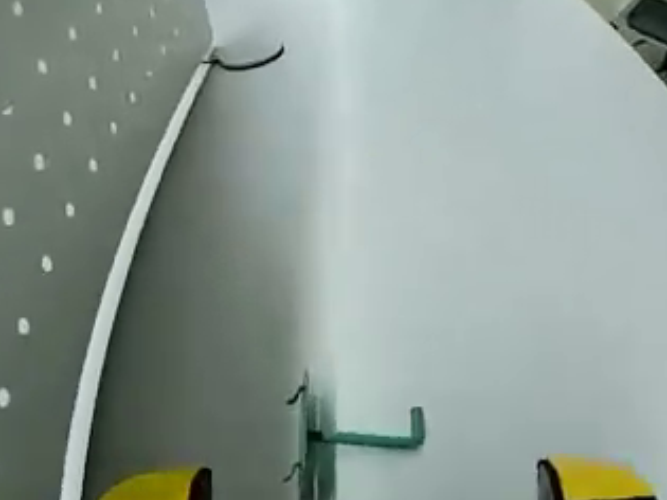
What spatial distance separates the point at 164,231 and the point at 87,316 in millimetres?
61

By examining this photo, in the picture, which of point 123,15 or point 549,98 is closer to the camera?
point 123,15

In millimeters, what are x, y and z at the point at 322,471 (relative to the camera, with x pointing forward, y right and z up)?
(137, -5, -74)

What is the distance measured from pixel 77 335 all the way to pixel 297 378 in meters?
0.090

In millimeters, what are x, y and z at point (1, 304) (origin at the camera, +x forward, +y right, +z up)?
(114, -107, -16)

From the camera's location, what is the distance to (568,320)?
0.160m

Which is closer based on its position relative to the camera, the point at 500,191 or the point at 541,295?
the point at 541,295

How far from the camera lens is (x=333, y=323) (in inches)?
6.75

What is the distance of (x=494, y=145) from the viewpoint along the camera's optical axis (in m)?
0.227

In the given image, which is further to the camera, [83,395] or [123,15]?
[123,15]

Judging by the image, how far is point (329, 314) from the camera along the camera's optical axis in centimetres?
17.4

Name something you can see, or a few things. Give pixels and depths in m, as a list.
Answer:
- desk [534, 208]: 0.197 m
- green hook assembly [363, 439]: 0.137 m

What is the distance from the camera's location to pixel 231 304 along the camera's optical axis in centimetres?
18.1

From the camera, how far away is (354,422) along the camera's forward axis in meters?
0.147

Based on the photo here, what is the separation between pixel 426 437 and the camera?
0.461 ft

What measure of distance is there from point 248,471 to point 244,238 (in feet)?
0.339

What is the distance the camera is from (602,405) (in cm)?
13.6

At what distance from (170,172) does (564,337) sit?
214mm
